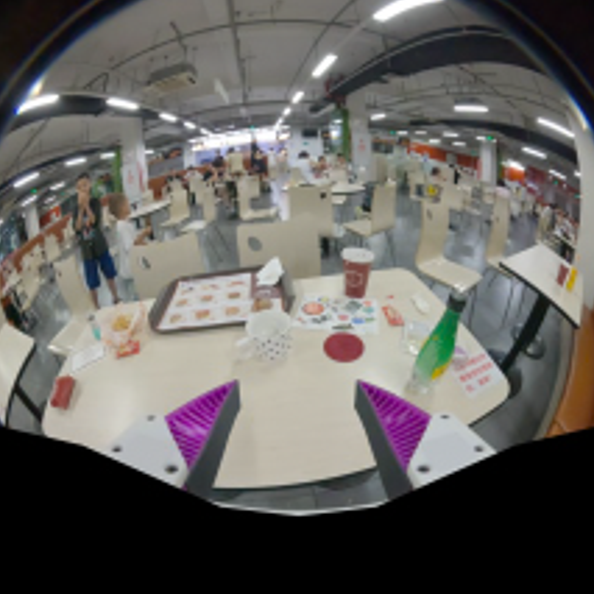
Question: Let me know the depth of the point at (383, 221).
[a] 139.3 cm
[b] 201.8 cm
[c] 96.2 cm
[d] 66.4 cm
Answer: b

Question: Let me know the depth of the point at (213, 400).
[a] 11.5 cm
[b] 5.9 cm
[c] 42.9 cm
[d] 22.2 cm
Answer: a

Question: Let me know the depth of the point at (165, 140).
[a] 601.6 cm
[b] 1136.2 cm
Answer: a

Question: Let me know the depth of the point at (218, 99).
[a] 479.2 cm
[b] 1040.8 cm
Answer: a

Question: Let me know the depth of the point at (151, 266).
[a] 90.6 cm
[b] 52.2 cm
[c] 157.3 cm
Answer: a

